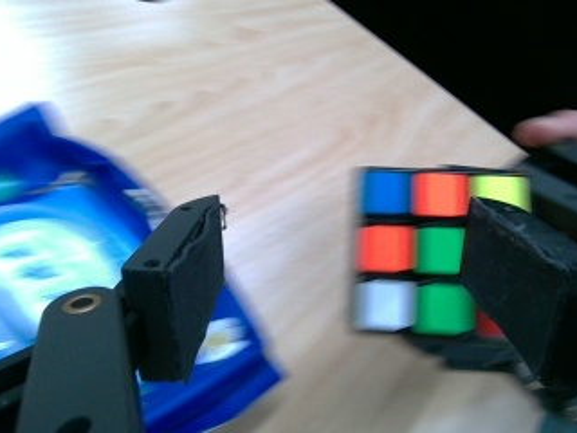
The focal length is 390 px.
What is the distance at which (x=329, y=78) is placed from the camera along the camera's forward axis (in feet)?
1.379

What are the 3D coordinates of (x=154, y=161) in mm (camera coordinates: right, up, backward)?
(-95, 39, -281)

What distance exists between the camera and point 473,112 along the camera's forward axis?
47.9 centimetres

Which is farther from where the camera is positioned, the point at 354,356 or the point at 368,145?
the point at 368,145

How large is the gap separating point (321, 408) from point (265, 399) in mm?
32

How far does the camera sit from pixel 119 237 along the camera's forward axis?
21.4cm

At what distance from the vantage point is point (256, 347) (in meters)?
0.181

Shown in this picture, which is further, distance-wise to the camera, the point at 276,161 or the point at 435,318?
the point at 276,161

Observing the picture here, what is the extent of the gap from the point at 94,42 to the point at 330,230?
0.258m

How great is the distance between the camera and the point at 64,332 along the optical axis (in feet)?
0.202

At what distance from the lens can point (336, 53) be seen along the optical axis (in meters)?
0.460

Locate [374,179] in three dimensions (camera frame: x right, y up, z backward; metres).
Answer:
(0.035, 0.015, -0.159)

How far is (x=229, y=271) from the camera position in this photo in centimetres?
24.6

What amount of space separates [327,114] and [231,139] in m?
0.110

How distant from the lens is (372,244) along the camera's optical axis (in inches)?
6.10

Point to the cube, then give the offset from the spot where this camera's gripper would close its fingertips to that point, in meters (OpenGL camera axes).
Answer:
[413, 248], offset (0.035, -0.011, -0.042)

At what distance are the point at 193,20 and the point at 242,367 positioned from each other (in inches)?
14.41
